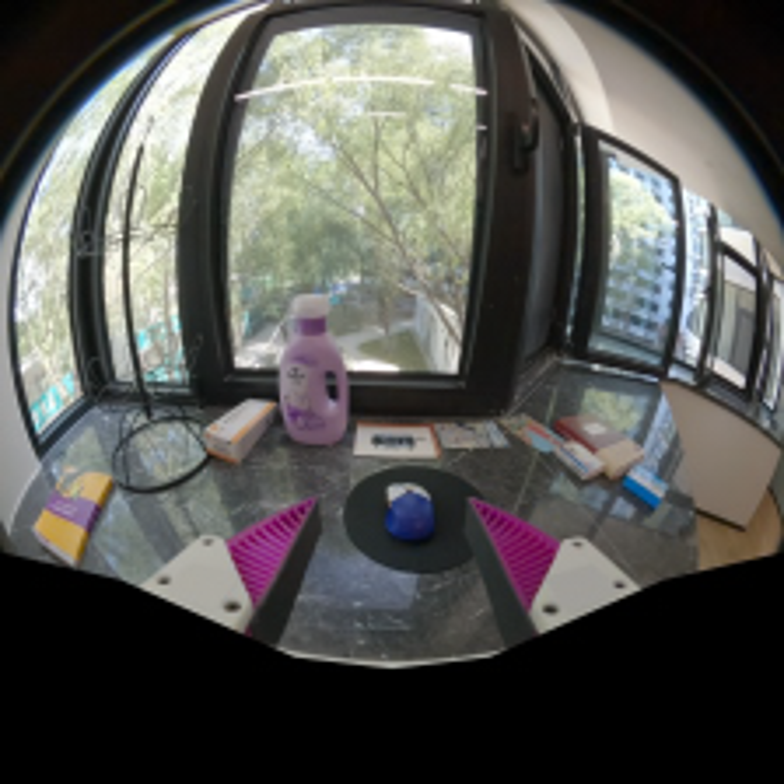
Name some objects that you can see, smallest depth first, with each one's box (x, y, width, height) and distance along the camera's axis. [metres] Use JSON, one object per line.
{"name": "blue computer mouse", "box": [385, 483, 49, 59], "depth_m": 0.369}
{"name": "black round mouse pad", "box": [343, 466, 140, 108], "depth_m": 0.425}
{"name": "white and orange box", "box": [203, 399, 73, 67], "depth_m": 0.490}
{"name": "purple detergent bottle", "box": [280, 294, 70, 150], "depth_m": 0.532}
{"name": "black wire ring stand", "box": [112, 144, 98, 350], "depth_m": 0.590}
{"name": "white card with orange border", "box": [354, 424, 87, 34], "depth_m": 0.592}

